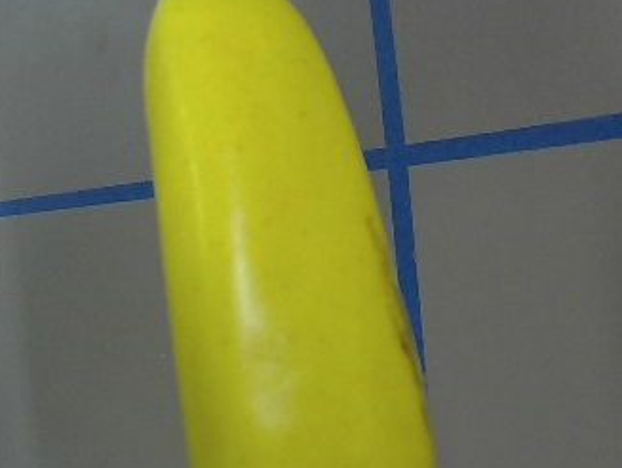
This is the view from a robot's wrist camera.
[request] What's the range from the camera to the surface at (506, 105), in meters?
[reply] 0.386 m or so.
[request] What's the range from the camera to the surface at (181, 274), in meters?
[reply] 0.134 m or so.
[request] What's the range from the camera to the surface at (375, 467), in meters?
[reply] 0.123 m or so.
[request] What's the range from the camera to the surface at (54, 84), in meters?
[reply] 0.523 m or so.
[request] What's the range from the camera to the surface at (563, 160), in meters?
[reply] 0.375 m or so.
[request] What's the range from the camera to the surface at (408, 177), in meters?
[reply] 0.411 m or so.
